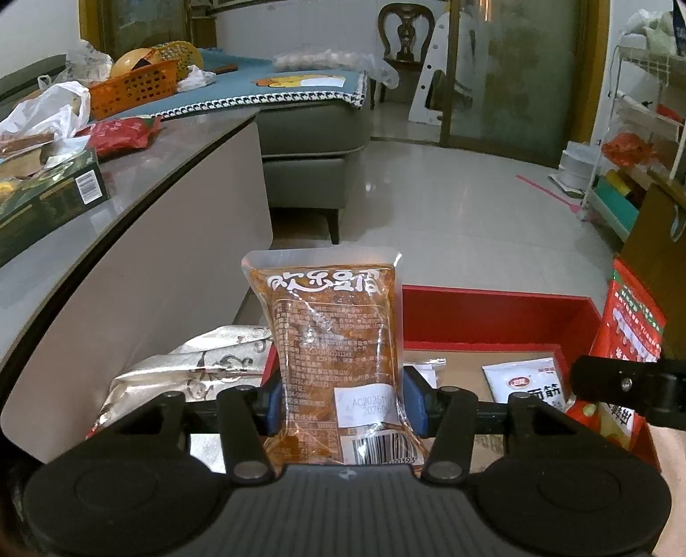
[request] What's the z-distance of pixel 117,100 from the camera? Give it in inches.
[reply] 27.2 inches
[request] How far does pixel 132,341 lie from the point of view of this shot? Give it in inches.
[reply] 11.2 inches
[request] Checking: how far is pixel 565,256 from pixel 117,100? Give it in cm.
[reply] 143.5 centimetres
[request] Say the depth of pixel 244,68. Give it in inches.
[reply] 49.4 inches
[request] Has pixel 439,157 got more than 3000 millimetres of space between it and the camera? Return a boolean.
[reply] false
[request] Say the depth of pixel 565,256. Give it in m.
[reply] 0.871 metres
